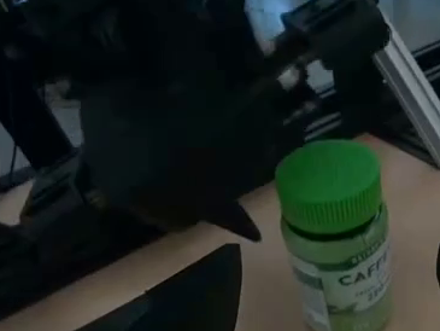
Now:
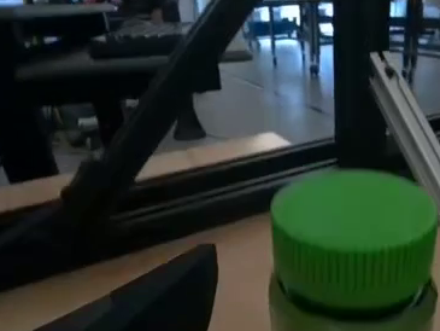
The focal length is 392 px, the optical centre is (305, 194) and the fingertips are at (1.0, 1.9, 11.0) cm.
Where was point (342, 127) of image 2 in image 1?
[342, 81]
